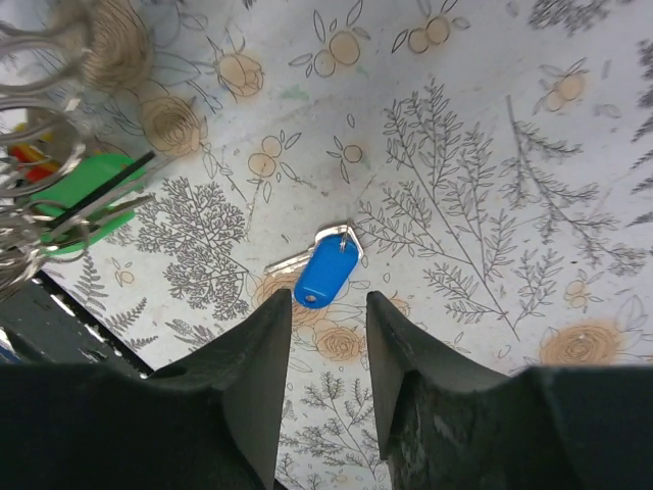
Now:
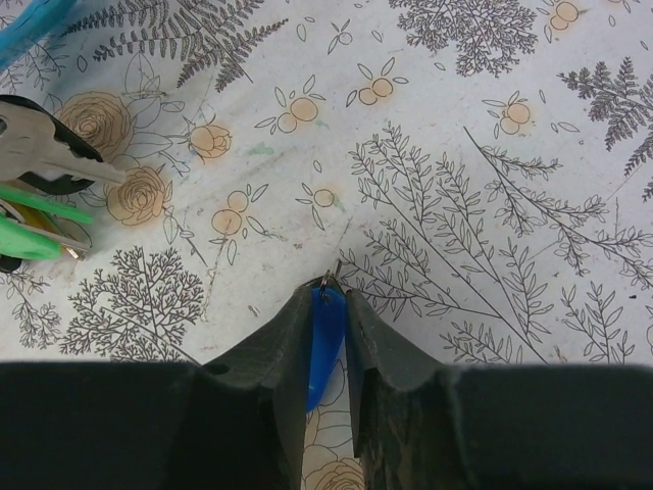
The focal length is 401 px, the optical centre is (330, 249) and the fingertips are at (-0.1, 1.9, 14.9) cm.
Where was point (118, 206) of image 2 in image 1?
[157, 137]
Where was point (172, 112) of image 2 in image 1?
[195, 30]
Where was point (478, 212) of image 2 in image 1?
[486, 185]
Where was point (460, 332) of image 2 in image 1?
[438, 269]
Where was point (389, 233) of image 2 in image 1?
[404, 192]
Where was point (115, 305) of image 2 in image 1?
[173, 222]
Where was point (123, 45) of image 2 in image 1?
out of view
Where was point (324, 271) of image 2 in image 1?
[344, 217]
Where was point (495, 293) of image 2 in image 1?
[474, 247]
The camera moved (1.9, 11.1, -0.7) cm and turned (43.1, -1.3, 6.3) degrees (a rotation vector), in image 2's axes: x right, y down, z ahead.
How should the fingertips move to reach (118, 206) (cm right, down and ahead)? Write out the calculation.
In image 1: (157, 137)
Lens distortion: small
Corrected for the turn = (157, 137) rotated by (-43.1, 1.3, -6.3) degrees = (157, 479)
Shift in y = 479 - 206 = 273 px
Pixels from centre = 479 - 249 = 230 px
Depth = (focal length * move down - pixels from centre * move ahead) / shift = (401 * 11.1 - 230 * (-0.7)) / 273 = (4451.1 - (-161)) / 273 = 4612.1 / 273 = 16.9 cm
Right of the camera = (x - centre x) * depth / focal length = (118 - 330) * 16.9 / 401 = -8.9 cm
Down from the camera = (y - centre y) * depth / focal length = (206 - 249) * 16.9 / 401 = -1.8 cm
Offset = (right, down, depth) - fingertips = (-8.9, -1.8, 16.9) - (-0.1, 1.9, 14.9) = (-8.8, -3.7, 2.0) cm
Would the fingertips close on that exact spot? no
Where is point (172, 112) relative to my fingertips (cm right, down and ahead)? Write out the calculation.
In image 1: (195, 30)
Lens distortion: small
Corrected for the turn = (195, 30) rotated by (-43.1, 1.3, -6.3) degrees = (211, 366)
Shift in y = 366 - 112 = 254 px
Pixels from centre = 366 - 249 = 117 px
Depth = (focal length * move down - pixels from centre * move ahead) / shift = (401 * 11.1 - 117 * (-0.7)) / 254 = (4451.1 - (-81.9)) / 254 = 4533 / 254 = 17.8 cm
Right of the camera = (x - centre x) * depth / focal length = (172 - 330) * 17.8 / 401 = -7.0 cm
Down from the camera = (y - centre y) * depth / focal length = (112 - 249) * 17.8 / 401 = -6.1 cm
Offset = (right, down, depth) - fingertips = (-7.0, -6.1, 17.8) - (-0.1, 1.9, 14.9) = (-6.9, -8.0, 2.9) cm
Would the fingertips close on that exact spot? no
